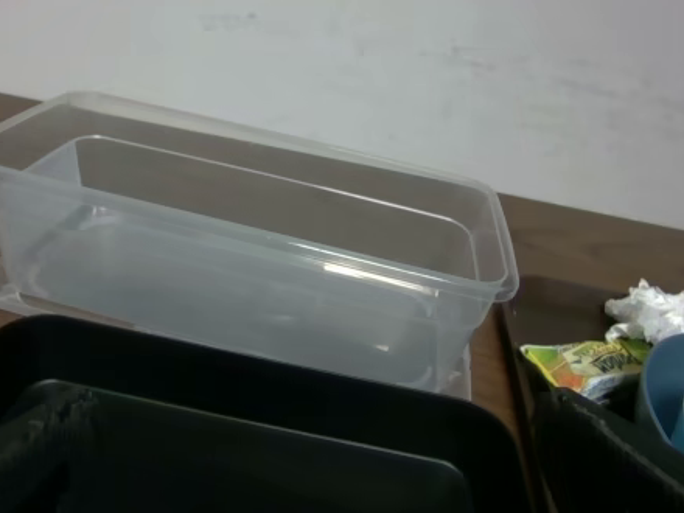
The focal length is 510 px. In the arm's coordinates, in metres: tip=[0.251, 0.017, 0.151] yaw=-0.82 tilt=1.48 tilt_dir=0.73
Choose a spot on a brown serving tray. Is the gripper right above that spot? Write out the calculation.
Brown serving tray: pixel (554, 314)
Spot straight below the gripper: below the image
Error right in the image ≈ 0.225 m
Error up in the image ≈ 0.256 m
Image right, in the arm's axes = (cos(yaw), sin(yaw)) = (cos(-0.82), sin(-0.82)) = (0.682, -0.731)
Image up, in the arm's axes = (-sin(yaw), cos(yaw)) = (0.731, 0.682)
Move = error right × image right + error up × image up = 0.225 × (0.682, -0.731) + 0.256 × (0.731, 0.682) = (0.341, 0.010) m
New position = tip + move = (0.251, 0.017) + (0.341, 0.010) = (0.592, 0.027) m
Length of the move = √(0.341² + 0.010²) = 0.341 m
Lined up (within 0.02 m)? 0.341 ≥ 0.02, so no
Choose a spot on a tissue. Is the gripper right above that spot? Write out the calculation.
Tissue: pixel (658, 314)
Spot straight below the gripper: below the image
Error right in the image ≈ 0.294 m
Error up in the image ≈ 0.241 m
Image right, in the arm's axes = (cos(yaw), sin(yaw)) = (cos(-0.82), sin(-0.82)) = (0.682, -0.731)
Image up, in the arm's axes = (-sin(yaw), cos(yaw)) = (0.731, 0.682)
Move = error right × image right + error up × image up = 0.294 × (0.682, -0.731) + 0.241 × (0.731, 0.682) = (0.377, -0.051) m
New position = tip + move = (0.251, 0.017) + (0.377, -0.051) = (0.628, -0.034) m
Length of the move = √(0.377² + (-0.051)²) = 0.380 m
Lined up (within 0.02 m)? 0.380 ≥ 0.02, so no
